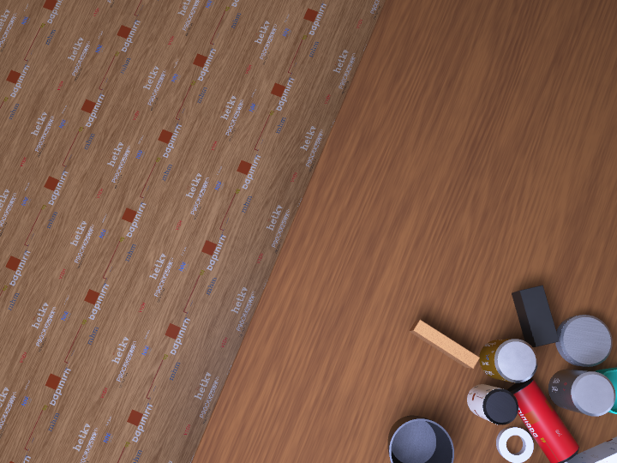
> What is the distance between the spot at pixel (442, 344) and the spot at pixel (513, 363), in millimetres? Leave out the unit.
114
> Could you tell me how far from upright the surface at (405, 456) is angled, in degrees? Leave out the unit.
90
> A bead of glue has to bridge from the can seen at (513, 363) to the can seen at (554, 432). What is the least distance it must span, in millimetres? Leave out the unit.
14
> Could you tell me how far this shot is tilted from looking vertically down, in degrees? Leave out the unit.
10
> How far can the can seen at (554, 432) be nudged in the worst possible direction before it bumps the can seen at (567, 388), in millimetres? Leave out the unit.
11
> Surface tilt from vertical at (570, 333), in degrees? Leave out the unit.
90
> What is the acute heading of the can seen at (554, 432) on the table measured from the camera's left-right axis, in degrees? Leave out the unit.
58
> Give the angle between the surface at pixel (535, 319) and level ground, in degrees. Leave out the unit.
0
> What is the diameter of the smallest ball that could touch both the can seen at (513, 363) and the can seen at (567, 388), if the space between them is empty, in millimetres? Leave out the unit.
57
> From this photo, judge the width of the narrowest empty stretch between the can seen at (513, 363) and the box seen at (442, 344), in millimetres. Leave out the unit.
12
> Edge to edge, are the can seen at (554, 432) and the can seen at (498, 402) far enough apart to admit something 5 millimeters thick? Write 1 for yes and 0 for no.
1
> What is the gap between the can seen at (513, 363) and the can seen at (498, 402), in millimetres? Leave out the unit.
14
